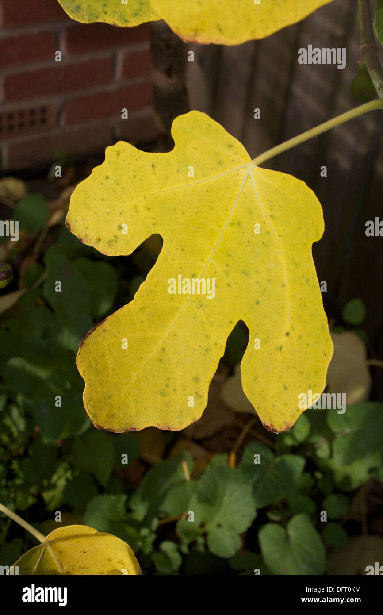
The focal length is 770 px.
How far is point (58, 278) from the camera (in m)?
0.94
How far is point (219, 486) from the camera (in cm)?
88.6
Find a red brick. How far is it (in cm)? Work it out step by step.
Position in the image: (58, 78)
Endpoints: (4, 90), (112, 69)
Size in the image = √((112 - 4)² + (90 - 69)²) = 110 px
Actual size ≈ 19.8 cm
Depth = focal length · actual size / size in the image = 770 · 19.8 / 110 = 138.6 cm
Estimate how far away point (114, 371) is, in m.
0.56
